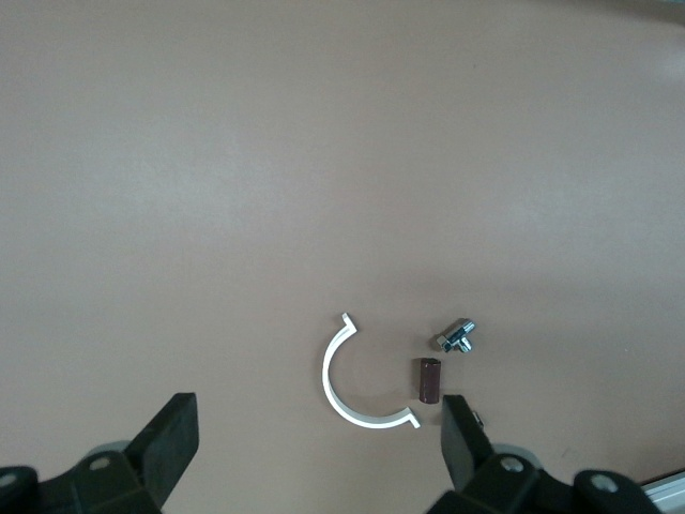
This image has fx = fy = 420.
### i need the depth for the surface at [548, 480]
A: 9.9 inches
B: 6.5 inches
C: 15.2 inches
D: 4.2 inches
D

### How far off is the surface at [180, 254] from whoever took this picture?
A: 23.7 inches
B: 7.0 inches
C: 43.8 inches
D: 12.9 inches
A

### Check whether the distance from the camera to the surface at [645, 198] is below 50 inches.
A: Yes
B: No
A

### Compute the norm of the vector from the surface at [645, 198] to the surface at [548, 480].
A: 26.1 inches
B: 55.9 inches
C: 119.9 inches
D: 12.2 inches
A

